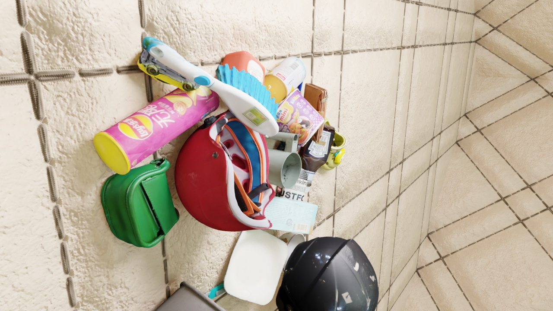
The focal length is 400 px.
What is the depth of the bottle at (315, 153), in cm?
108.8
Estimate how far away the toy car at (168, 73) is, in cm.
64.3
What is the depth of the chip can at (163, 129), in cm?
64.6
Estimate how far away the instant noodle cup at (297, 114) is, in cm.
91.6
